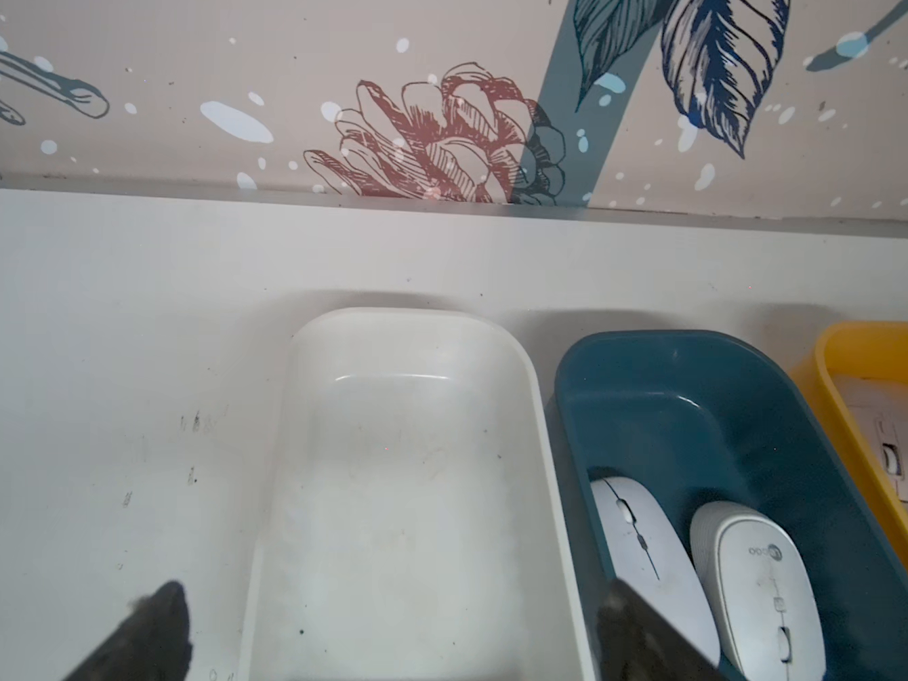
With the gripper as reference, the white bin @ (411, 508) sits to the right.
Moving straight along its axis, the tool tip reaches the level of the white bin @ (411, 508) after 6 inches.
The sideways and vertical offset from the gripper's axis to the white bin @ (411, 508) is 1 inch right and 6 inches down.
